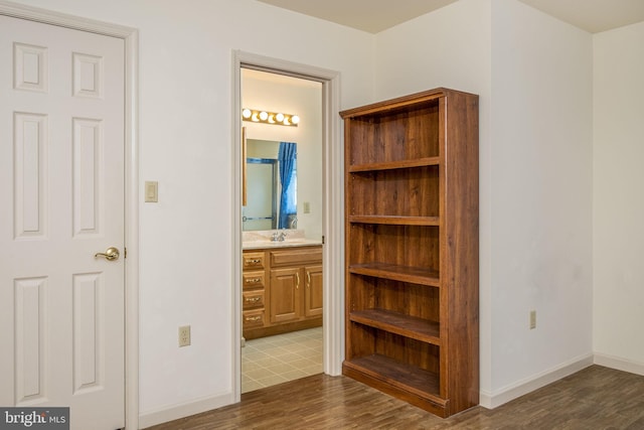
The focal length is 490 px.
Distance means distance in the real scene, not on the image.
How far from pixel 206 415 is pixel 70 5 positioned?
7.37ft

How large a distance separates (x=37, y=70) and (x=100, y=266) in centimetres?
98

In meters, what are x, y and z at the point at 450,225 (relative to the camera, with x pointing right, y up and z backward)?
(0.72, -0.06, -2.75)

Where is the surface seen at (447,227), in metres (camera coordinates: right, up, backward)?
(0.70, -0.07, -2.74)

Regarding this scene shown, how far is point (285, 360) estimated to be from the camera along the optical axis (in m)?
3.85

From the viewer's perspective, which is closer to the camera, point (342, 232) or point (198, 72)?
point (198, 72)

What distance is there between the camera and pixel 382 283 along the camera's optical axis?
11.5ft

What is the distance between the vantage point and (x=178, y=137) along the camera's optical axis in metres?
2.72

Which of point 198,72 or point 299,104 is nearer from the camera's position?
point 198,72

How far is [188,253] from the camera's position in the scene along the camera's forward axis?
276 centimetres

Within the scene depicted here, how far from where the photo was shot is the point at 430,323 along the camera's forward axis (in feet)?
10.2

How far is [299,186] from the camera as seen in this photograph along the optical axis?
17.2ft

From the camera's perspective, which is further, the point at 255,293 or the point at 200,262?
the point at 255,293

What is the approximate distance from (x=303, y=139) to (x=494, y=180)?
9.10 feet

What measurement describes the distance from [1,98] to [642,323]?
160 inches

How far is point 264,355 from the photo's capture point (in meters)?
3.98

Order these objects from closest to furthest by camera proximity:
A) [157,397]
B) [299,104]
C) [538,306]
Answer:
[157,397]
[538,306]
[299,104]

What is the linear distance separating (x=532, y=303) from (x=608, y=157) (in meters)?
1.32

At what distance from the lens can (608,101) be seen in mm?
3594

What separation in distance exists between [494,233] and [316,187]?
2.75 metres

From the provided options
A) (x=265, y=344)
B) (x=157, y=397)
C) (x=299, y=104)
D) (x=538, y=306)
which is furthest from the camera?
(x=299, y=104)

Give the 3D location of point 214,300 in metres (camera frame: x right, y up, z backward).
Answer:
(-0.62, -0.50, -2.87)

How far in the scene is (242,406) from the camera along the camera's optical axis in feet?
9.52
